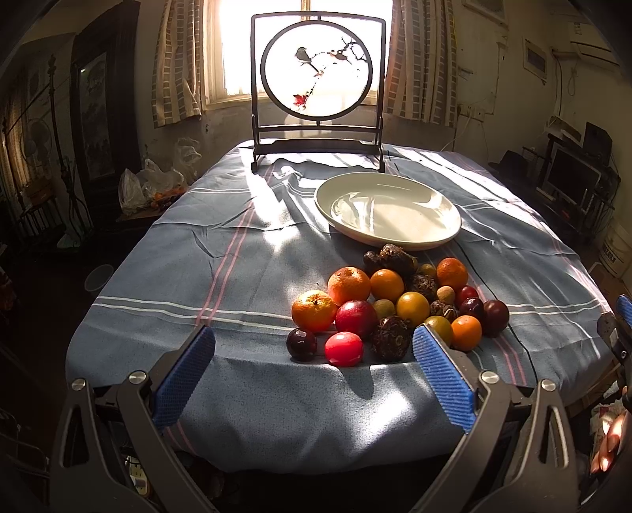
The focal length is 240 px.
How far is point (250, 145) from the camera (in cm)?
75.8
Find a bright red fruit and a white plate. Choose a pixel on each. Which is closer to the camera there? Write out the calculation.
Bright red fruit: at (343, 348), depth ≈ 19.1 cm
White plate: at (376, 209), depth ≈ 41.9 cm
Depths: 19.1 < 41.9
Answer: bright red fruit
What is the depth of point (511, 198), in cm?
51.1
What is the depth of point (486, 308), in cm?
21.4
